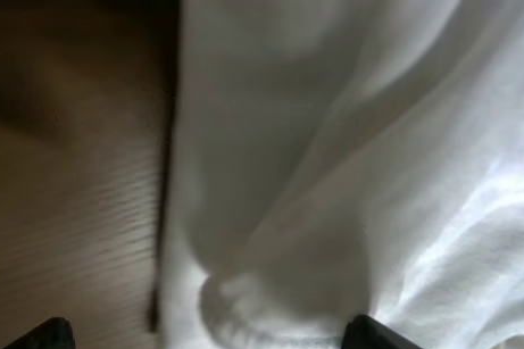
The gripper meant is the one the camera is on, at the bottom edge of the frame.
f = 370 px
What direction, left or right, puts the gripper in line with the white garment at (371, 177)? Format: JSON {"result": "right"}
Quick one: in the hand's frame, is the white garment up or down from the tool line, and how far? (Unit: meters) Format: JSON Positive means up. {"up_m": 0.031}
